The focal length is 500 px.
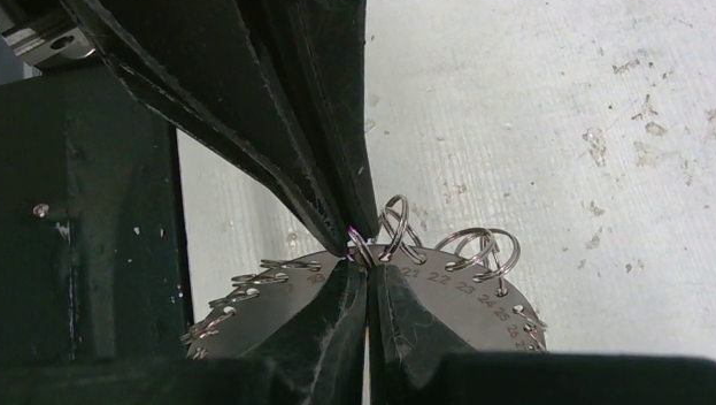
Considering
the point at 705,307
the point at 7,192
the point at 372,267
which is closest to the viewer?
the point at 372,267

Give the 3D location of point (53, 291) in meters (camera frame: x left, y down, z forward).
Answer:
(0.167, 0.049, 0.278)

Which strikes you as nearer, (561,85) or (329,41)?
(329,41)

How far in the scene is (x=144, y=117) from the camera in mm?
299

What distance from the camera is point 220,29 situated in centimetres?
8.3

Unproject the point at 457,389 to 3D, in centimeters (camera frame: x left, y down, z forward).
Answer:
(-0.7, 1.4, 3.6)

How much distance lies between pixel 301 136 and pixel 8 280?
256 millimetres

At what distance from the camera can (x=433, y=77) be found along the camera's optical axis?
0.923 feet

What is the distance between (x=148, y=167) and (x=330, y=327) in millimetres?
232

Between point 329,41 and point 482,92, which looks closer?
point 329,41

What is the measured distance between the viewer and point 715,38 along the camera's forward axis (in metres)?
0.265

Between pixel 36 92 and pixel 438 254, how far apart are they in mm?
283

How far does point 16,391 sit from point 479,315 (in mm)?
153

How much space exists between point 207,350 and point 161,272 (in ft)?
0.416

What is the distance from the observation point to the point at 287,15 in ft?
0.302

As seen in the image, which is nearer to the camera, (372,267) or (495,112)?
(372,267)

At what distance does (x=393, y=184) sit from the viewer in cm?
26.8

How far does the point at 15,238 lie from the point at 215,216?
4.65 inches

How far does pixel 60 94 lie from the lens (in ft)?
1.016

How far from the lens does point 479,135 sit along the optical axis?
0.883 ft

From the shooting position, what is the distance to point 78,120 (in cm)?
30.4

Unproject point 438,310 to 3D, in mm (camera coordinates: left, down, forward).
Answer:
(-27, 36, 167)

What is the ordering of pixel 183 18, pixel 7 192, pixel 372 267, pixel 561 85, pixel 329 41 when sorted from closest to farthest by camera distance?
pixel 183 18 < pixel 329 41 < pixel 372 267 < pixel 561 85 < pixel 7 192
